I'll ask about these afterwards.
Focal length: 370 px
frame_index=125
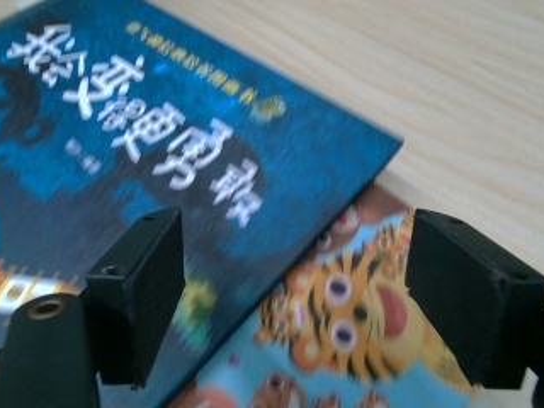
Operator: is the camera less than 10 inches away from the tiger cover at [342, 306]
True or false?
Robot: True.
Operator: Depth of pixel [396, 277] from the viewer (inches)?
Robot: 5.0 inches.
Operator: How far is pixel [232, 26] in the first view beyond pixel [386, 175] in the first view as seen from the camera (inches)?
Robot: 2.7 inches.
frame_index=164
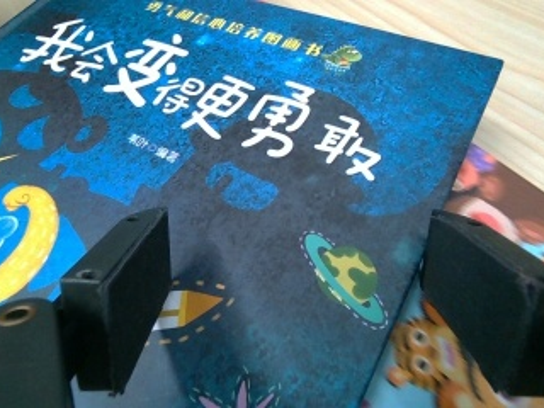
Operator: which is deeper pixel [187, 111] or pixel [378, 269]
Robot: Pixel [187, 111].
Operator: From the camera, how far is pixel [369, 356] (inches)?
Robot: 3.1 inches.
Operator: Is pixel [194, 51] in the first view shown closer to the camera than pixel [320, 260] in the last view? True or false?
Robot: False.
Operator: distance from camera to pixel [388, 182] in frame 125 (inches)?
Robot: 7.2 inches.
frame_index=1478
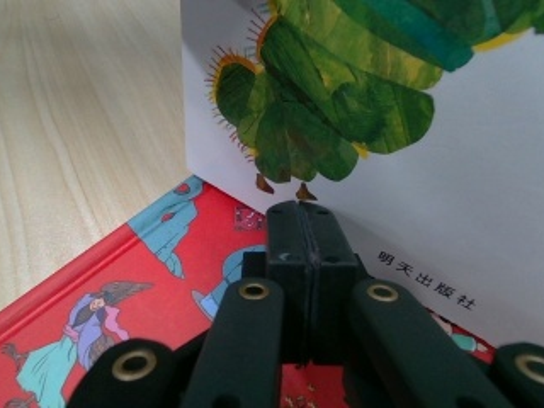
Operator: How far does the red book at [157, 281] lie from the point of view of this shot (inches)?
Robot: 4.4 inches.
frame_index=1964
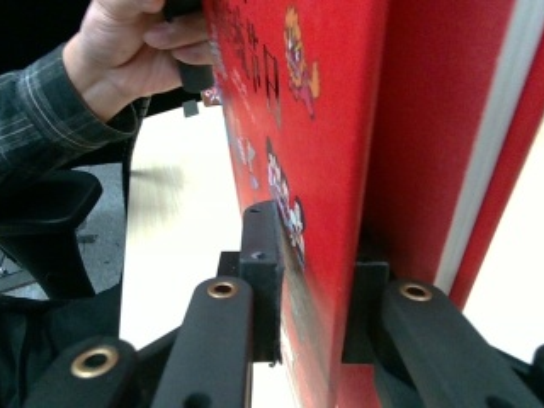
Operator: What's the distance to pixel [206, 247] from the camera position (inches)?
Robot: 12.9 inches.
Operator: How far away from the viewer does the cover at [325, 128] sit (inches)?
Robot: 2.3 inches.
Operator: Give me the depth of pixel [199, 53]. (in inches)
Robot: 10.1 inches.
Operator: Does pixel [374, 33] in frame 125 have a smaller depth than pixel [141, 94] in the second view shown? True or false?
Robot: False.
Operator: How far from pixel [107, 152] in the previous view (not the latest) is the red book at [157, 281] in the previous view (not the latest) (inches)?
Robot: 2.7 inches.
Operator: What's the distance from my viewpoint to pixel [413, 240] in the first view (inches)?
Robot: 3.8 inches.
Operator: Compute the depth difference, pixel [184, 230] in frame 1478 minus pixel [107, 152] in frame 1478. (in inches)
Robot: -1.3 inches.
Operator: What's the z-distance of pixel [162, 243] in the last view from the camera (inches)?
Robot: 13.4 inches.
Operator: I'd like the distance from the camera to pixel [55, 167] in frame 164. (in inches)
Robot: 4.6 inches.
